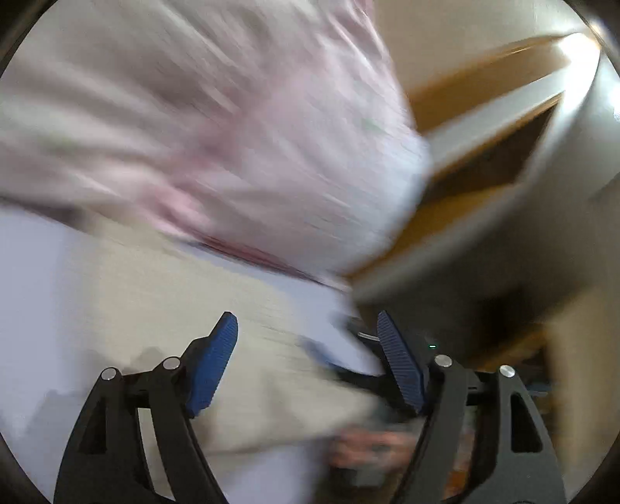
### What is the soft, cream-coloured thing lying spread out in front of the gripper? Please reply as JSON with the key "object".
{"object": "piece of cloth"}

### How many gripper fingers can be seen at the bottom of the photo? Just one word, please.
Two

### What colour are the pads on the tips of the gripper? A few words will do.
Blue

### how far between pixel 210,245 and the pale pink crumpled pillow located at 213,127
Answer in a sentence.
Going straight from pixel 210,245 to the pale pink crumpled pillow located at 213,127 covers 0.142 metres.

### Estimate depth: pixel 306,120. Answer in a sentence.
Pixel 306,120 is at a depth of 0.223 metres.

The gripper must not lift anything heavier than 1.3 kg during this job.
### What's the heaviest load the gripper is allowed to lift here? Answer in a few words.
1.3 kg

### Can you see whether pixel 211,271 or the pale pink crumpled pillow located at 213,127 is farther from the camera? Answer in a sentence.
Checking pixel 211,271 against the pale pink crumpled pillow located at 213,127, the farther from the camera turns out to be pixel 211,271.

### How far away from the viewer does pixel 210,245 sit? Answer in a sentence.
Pixel 210,245 sits 0.282 metres from the camera.

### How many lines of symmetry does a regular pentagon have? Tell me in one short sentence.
A regular pentagon has five lines of symmetry.

